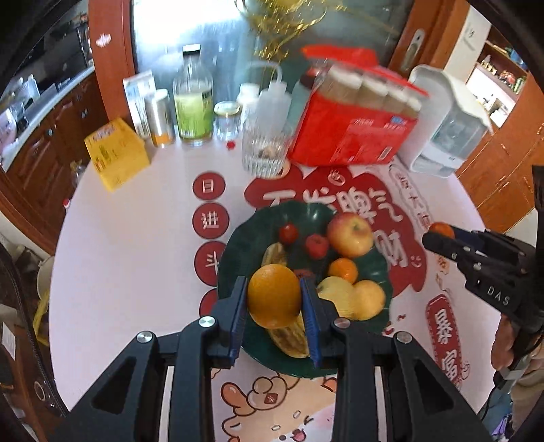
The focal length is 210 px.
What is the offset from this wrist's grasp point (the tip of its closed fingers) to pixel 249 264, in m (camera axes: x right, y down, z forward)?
(-0.027, 0.008, 0.130)

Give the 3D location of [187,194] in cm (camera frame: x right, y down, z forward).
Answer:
(-13.5, -5.8, 31.8)

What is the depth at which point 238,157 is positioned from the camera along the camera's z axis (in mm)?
376

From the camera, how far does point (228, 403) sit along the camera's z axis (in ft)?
0.599

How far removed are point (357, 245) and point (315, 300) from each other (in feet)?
0.597

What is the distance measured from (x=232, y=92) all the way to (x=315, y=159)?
234mm

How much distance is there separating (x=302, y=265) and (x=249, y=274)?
73 millimetres

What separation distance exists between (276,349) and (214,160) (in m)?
0.324

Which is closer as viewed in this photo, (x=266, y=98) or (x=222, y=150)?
(x=266, y=98)

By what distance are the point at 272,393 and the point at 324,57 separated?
447mm

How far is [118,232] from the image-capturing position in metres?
0.265

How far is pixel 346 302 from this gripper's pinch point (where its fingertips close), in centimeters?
10.8

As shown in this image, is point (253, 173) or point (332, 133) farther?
point (253, 173)

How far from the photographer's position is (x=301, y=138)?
0.336 m

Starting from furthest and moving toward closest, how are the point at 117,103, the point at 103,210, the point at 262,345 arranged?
the point at 117,103 > the point at 103,210 > the point at 262,345

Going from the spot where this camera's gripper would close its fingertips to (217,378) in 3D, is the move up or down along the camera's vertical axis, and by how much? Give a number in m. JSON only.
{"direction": "down", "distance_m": 0.142}

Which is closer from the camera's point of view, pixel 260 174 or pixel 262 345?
pixel 262 345

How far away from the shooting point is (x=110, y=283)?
22.6 centimetres

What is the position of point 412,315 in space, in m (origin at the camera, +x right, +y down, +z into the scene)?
(0.237, 0.142, 0.270)

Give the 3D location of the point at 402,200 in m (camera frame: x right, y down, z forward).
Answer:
(0.294, -0.067, 0.397)

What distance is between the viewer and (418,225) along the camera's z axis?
0.371 m

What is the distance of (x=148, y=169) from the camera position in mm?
333

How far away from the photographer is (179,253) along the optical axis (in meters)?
0.269

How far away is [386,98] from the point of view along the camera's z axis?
0.906ft

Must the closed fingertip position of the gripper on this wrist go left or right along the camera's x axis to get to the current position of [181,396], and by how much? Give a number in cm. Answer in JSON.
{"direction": "left", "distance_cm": 2.5}

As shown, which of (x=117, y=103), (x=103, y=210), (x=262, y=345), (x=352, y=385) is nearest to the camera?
(x=352, y=385)

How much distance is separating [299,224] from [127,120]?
447mm
